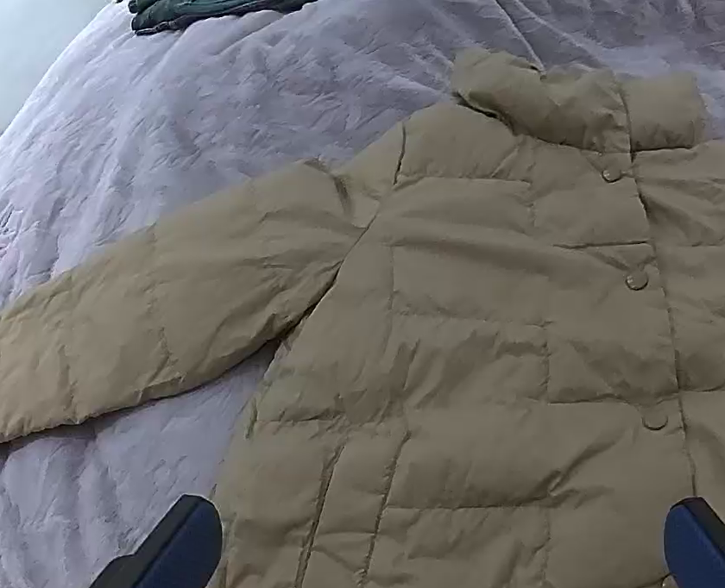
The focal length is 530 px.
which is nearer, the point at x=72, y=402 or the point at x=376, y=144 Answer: point at x=72, y=402
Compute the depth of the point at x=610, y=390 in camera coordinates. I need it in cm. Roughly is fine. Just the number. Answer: 31
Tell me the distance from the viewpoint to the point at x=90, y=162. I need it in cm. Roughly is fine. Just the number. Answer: 61
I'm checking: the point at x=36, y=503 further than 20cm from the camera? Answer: yes
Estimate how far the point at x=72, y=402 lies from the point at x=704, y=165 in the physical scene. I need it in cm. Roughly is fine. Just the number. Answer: 58
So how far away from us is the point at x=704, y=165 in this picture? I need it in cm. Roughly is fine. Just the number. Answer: 39
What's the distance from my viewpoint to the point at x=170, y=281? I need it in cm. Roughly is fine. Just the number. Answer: 43
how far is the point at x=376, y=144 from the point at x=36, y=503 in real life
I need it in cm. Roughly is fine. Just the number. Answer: 43
